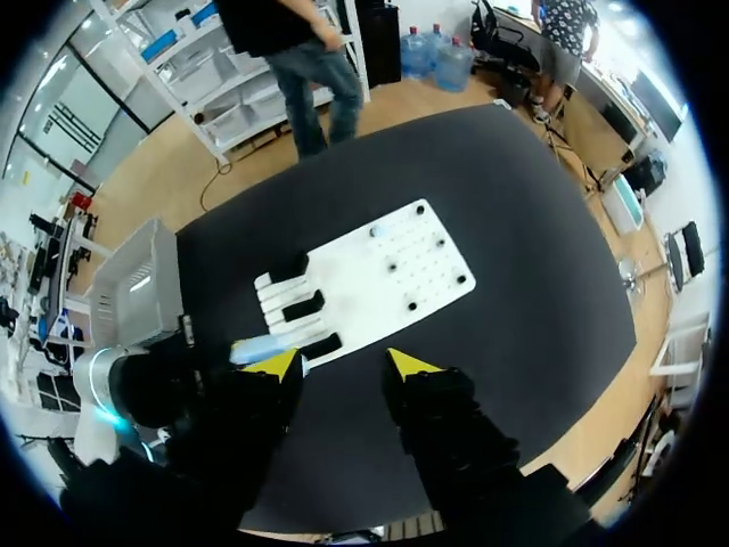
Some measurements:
(1) What is the direct line distance between the board @ [375, 267] and the point at [281, 299]? Use inches. Tell me briefly.
Solution: I get 5.7 in.
(2) Which is nearer in depth, the board @ [375, 267] or the case @ [255, 349]? Tell me briefly.
Solution: The case.
(3) how far away is the point at [441, 320] from the camera in this shot
Use inches. Tell me briefly.
Solution: 12.2 in.
(4) If you measured from the camera, would the point at [530, 120] or the point at [393, 445] be closer? Tell me briefly.
Solution: Closer: the point at [393, 445]
(5) Give the depth of the point at [391, 75] relative to the camera. Use inches. Tell me briefly.
Solution: 55.4 in, roughly.
(6) Compute the depth of the point at [281, 299] in camera coordinates. Use inches. Tell me briefly.
Solution: That's 13.6 in.
